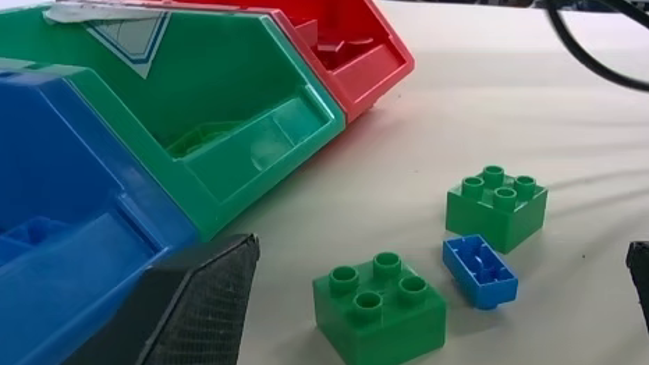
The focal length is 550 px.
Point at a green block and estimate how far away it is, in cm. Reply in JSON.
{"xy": [380, 314], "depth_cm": 16.4}
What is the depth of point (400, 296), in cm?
17.0
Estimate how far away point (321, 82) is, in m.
0.281
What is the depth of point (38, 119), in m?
0.163
